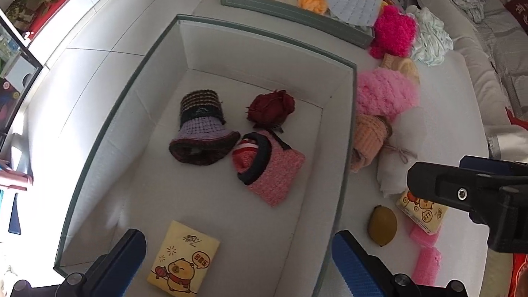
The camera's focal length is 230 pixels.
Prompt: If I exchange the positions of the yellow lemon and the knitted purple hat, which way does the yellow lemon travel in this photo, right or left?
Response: left

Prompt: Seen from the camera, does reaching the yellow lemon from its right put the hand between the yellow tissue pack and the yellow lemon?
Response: no

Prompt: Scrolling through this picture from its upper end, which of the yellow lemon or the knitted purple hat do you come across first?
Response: the knitted purple hat

